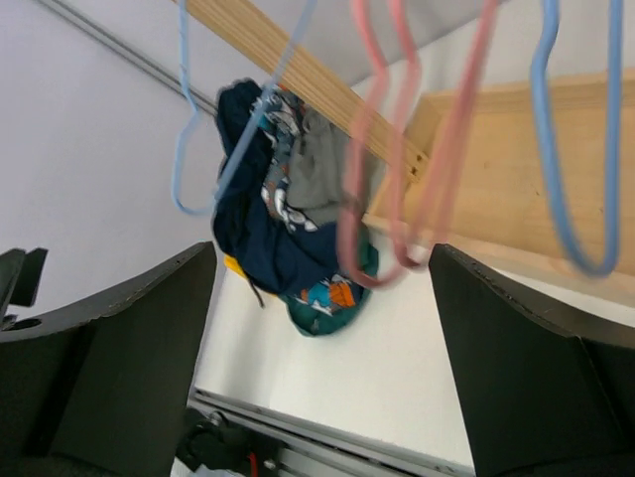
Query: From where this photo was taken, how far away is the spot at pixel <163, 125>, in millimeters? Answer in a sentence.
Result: Its depth is about 986 mm.
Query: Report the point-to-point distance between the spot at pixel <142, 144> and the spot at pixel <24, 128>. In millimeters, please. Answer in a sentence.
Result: It comes to 233 mm.
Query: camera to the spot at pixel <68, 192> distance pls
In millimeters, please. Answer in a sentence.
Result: It's about 800 mm away.
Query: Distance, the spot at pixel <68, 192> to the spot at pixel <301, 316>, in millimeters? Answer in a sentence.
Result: My estimate is 552 mm.
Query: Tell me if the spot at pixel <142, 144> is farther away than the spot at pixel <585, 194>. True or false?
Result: True.
